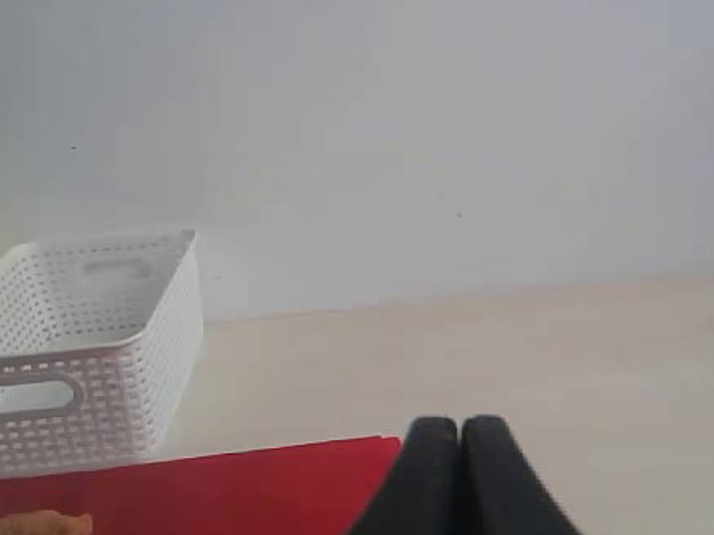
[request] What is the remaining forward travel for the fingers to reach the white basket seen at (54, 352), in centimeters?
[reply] Approximately 32.5 cm.
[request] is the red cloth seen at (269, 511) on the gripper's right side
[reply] No.
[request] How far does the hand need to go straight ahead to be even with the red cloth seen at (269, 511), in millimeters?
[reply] Approximately 268 mm.
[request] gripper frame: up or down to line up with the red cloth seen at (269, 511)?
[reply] Down.
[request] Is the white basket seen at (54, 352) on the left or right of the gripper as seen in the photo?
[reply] Left.
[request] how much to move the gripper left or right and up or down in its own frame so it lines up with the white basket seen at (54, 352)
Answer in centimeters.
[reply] Left by 23.0 cm / down by 14.7 cm.
